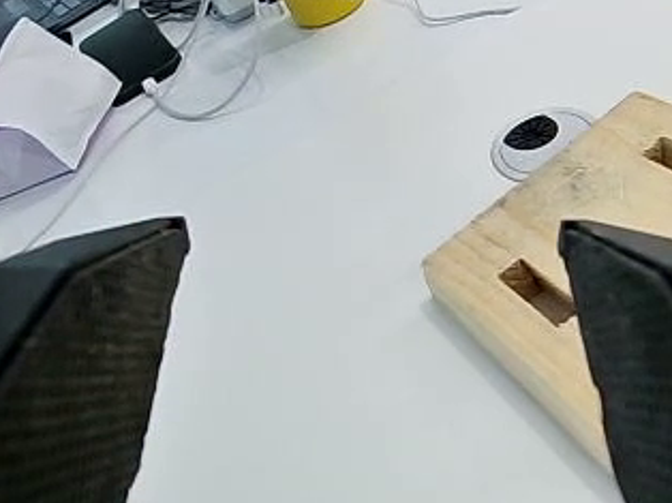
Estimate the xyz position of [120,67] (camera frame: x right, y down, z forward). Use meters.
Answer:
(-0.207, -0.178, 0.620)

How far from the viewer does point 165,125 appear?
530 millimetres

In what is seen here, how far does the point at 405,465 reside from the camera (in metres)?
0.261

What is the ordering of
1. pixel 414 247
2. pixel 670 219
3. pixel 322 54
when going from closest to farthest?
pixel 670 219, pixel 414 247, pixel 322 54

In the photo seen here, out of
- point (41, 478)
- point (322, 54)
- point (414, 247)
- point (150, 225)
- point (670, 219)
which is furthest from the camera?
point (322, 54)

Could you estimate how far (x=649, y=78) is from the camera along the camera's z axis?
13.51 inches

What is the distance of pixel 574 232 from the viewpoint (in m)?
0.094

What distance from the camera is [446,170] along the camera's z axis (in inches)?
14.19

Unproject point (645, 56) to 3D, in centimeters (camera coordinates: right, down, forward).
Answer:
(17.7, -11.2, 35.5)

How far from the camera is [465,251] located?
285mm

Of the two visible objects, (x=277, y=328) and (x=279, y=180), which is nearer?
(x=277, y=328)

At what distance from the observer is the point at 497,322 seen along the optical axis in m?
0.256

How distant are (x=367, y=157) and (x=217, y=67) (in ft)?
0.767

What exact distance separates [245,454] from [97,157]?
13.10 inches

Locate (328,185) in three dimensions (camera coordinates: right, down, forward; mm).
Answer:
(-4, -41, 394)

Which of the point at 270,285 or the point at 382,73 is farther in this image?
the point at 382,73

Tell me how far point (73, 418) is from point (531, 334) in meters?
0.202

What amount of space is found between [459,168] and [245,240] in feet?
0.442

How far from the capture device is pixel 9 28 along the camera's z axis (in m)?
0.850

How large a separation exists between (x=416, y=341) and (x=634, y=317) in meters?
0.223

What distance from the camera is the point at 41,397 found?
0.217 feet

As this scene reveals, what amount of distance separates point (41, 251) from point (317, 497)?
0.215 m
